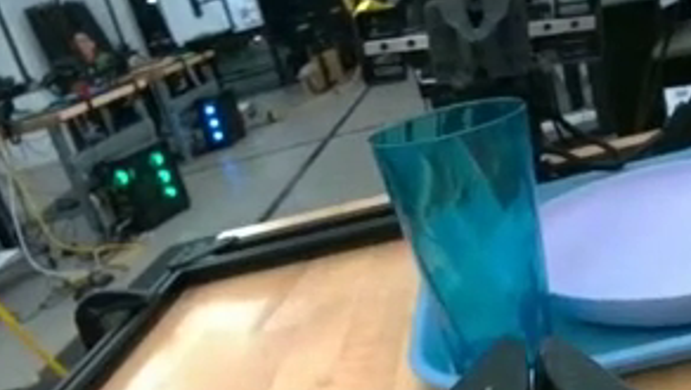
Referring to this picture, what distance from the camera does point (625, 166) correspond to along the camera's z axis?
71.3 centimetres

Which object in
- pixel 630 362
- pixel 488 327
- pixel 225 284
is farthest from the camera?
pixel 225 284

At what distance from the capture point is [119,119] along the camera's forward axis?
5804 millimetres

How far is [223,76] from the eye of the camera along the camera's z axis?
20.084ft

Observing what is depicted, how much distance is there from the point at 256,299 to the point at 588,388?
0.658 meters

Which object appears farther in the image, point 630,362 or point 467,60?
point 467,60

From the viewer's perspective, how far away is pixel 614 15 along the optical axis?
1.002m

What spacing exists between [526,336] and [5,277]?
4566mm

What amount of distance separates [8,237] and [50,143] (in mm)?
806

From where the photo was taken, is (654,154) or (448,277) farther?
(654,154)

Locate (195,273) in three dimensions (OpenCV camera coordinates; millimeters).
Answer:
(-151, 82, 814)

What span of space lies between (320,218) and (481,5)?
37.6cm

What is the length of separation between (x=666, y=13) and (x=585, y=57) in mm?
520

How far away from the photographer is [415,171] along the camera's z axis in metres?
0.401

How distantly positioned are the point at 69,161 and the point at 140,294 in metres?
4.589

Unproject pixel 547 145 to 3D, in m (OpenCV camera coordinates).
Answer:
(0.207, -0.051, 0.768)

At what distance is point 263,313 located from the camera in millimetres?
687

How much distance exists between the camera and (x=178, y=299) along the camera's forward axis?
0.798 metres

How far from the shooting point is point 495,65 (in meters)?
0.537

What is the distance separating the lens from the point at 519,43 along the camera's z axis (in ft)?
1.787

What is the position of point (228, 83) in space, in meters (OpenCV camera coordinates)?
(-0.865, -0.839, 6.135)

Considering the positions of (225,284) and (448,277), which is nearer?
(448,277)

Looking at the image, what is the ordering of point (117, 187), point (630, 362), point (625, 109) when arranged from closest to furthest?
point (630, 362) → point (625, 109) → point (117, 187)
